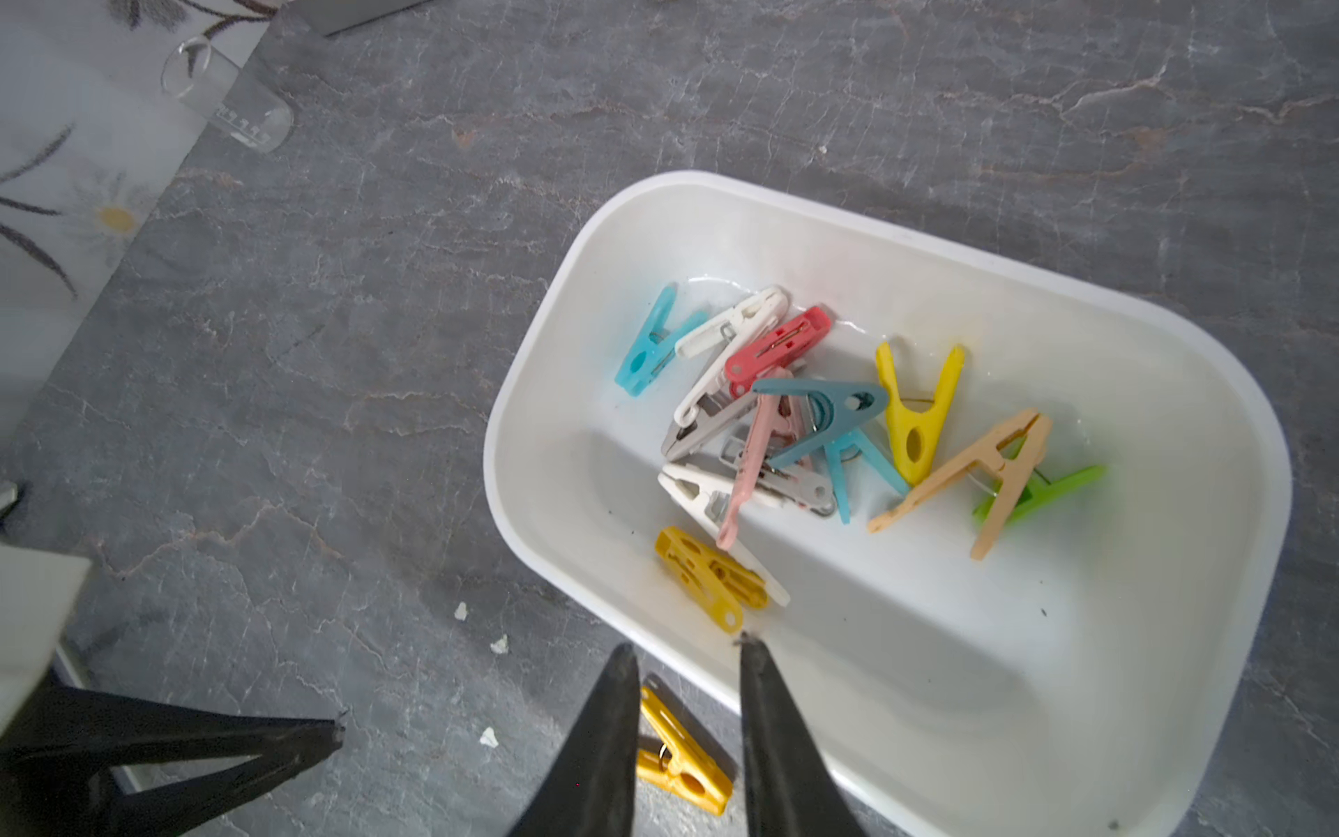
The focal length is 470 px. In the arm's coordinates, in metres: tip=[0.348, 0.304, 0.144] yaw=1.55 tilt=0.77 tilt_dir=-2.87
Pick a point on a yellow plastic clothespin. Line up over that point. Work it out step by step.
Yellow plastic clothespin: pixel (713, 577)
Where the gripper would land: (756, 604)
Gap right in the image: about -0.016 m
Gap up in the image: about 0.011 m
Image right, in the arm's axes = (cos(yaw), sin(yaw)) = (cos(1.55), sin(1.55)) = (0.021, 1.000)
Image up, in the arm's axes = (-sin(yaw), cos(yaw)) = (-1.000, 0.021)
Move = gap right * image right + gap up * image up = -0.016 * (0.021, 1.000) + 0.011 * (-1.000, 0.021) = (-0.011, -0.016) m
New position = tip + move = (0.348, 0.304) + (-0.011, -0.016) = (0.337, 0.288) m
Distance to move = sqrt((-0.011)^2 + (-0.016)^2) = 0.019 m
Lined up to begin with (within 0.02 m)? 0.019 < 0.02, so yes
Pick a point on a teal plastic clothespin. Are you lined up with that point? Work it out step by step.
Teal plastic clothespin: pixel (648, 358)
Where the gripper would land: (756, 604)
Gap right in the image: about -0.049 m
Gap up in the image: about 0.109 m
Image right, in the arm's axes = (cos(yaw), sin(yaw)) = (cos(1.55), sin(1.55)) = (0.021, 1.000)
Image up, in the arm's axes = (-sin(yaw), cos(yaw)) = (-1.000, 0.021)
Move = gap right * image right + gap up * image up = -0.049 * (0.021, 1.000) + 0.109 * (-1.000, 0.021) = (-0.110, -0.047) m
New position = tip + move = (0.348, 0.304) + (-0.110, -0.047) = (0.238, 0.257) m
Distance to move = sqrt((-0.110)^2 + (-0.047)^2) = 0.120 m
Lined up (within 0.02 m)? 0.120 >= 0.02, so no
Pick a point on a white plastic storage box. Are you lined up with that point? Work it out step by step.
White plastic storage box: pixel (1011, 690)
Where the gripper would land: (756, 604)
Gap right in the image: about 0.097 m
Gap up in the image: about -0.027 m
Image right, in the arm's axes = (cos(yaw), sin(yaw)) = (cos(1.55), sin(1.55)) = (0.021, 1.000)
Image up, in the arm's axes = (-sin(yaw), cos(yaw)) = (-1.000, 0.021)
Move = gap right * image right + gap up * image up = 0.097 * (0.021, 1.000) + (-0.027) * (-1.000, 0.021) = (0.029, 0.096) m
New position = tip + move = (0.348, 0.304) + (0.029, 0.096) = (0.377, 0.400) m
Distance to move = sqrt(0.029^2 + 0.096^2) = 0.100 m
Lined up (within 0.02 m)? 0.100 >= 0.02, so no
